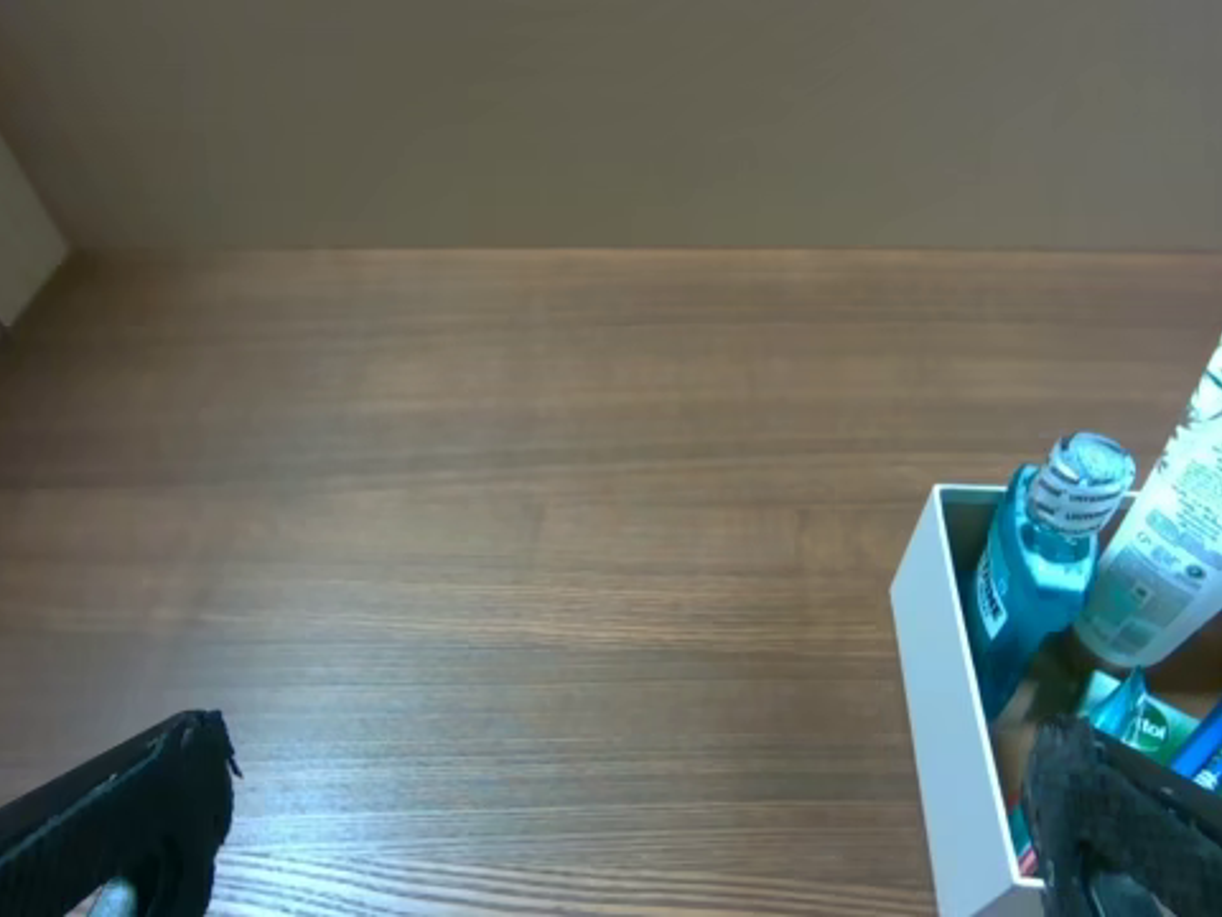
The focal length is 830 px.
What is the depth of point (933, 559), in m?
0.400
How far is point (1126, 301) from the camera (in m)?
0.651
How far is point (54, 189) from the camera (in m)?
0.679
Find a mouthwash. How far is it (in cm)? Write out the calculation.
Location: (1024, 594)
Endpoints: (984, 550), (1086, 596)
Span in pixels = sqrt((1086 - 984)^2 + (596 - 550)^2) = 112 px
Actual span ≈ 4.9 cm
Depth = focal length * actual span / span in pixels = 830 * 4.9 / 112 = 36.3 cm
